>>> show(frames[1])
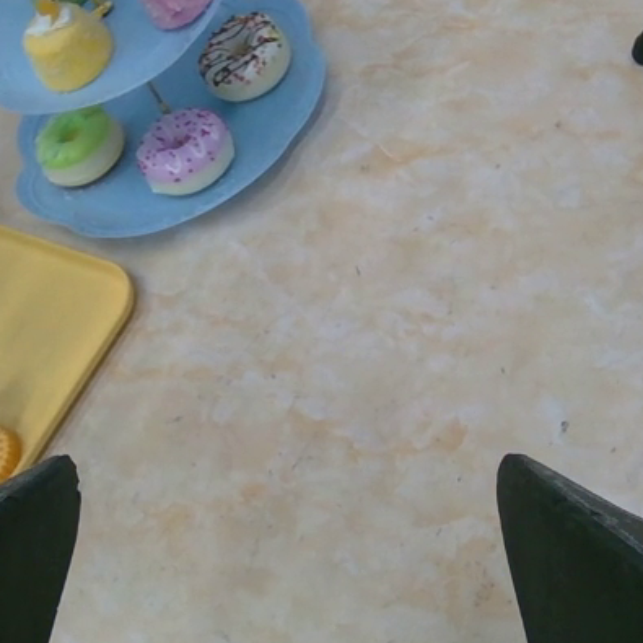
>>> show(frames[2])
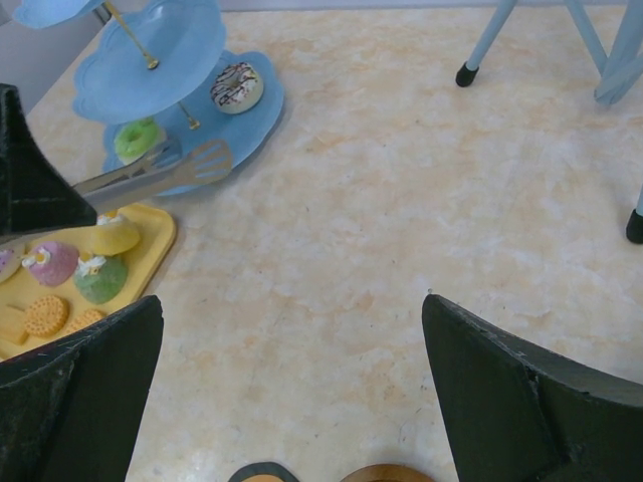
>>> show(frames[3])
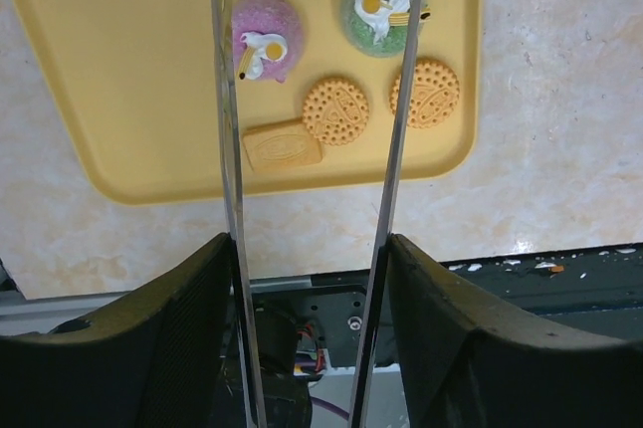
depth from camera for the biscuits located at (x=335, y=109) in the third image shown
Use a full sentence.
The camera's distance to the biscuits located at (x=335, y=109) in the third image shown comes out to 30.6 cm.

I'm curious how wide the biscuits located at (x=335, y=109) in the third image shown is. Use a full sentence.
Edge to edge, the biscuits located at (x=335, y=109) in the third image shown spans 4.8 cm.

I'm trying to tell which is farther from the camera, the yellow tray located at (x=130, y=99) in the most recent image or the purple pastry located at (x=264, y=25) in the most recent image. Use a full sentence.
As for the yellow tray located at (x=130, y=99) in the most recent image and the purple pastry located at (x=264, y=25) in the most recent image, the farther away is the yellow tray.

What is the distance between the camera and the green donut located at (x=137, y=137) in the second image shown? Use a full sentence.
The green donut located at (x=137, y=137) in the second image shown is at a depth of 55.8 cm.

